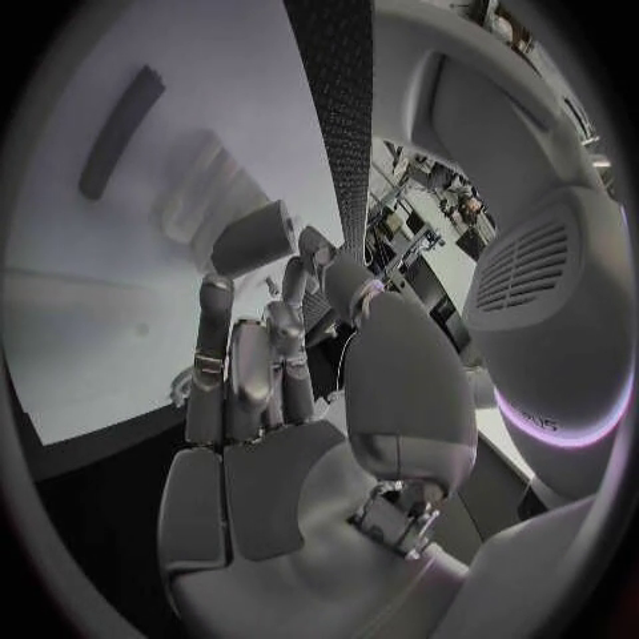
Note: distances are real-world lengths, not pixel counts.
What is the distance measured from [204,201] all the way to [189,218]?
0.046 ft

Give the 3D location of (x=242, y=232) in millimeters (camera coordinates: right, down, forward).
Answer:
(-51, -49, 116)

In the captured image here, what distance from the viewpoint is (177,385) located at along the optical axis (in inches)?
8.56

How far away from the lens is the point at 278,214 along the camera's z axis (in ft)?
0.37

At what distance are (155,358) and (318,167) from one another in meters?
0.24

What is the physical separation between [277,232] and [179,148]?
76 millimetres

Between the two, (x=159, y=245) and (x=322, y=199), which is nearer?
(x=159, y=245)

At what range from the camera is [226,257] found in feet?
0.40

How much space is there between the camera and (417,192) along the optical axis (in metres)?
2.47

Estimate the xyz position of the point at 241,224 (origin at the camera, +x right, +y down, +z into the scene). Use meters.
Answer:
(-0.054, -0.056, 0.118)

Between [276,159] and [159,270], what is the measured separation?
4.42 inches

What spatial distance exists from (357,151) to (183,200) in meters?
0.19

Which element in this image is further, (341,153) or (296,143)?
(341,153)

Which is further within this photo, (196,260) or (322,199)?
(322,199)

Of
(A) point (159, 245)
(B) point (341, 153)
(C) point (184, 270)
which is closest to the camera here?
(A) point (159, 245)

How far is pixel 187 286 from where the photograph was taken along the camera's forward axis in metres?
0.14

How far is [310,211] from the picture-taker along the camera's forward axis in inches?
7.73

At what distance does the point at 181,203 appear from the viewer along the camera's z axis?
0.282ft

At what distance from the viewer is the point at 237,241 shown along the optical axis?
0.386 ft

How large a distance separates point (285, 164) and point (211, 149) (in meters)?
0.06

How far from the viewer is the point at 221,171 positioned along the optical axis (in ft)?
0.30

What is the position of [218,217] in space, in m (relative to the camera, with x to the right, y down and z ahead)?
(-0.072, -0.061, 0.116)

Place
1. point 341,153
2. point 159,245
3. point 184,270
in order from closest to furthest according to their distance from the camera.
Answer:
point 159,245 < point 184,270 < point 341,153
